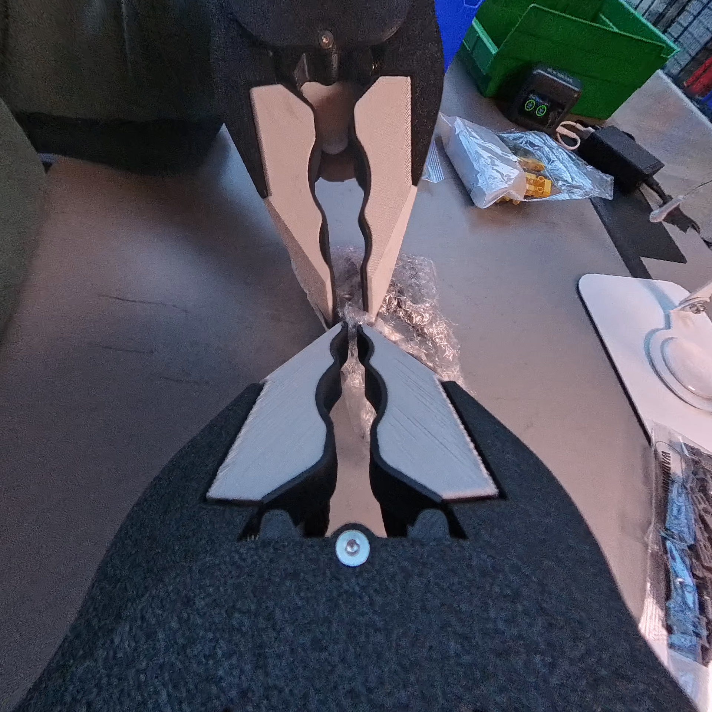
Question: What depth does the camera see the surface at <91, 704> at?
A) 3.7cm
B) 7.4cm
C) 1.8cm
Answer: A) 3.7cm

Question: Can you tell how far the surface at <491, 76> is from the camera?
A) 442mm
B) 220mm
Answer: A) 442mm

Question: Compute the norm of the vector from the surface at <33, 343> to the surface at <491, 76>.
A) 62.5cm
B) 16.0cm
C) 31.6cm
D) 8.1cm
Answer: A) 62.5cm

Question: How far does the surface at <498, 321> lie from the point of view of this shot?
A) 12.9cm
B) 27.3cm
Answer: B) 27.3cm

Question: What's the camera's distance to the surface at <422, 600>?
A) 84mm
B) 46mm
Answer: B) 46mm

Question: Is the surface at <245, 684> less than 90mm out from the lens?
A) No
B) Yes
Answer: B) Yes

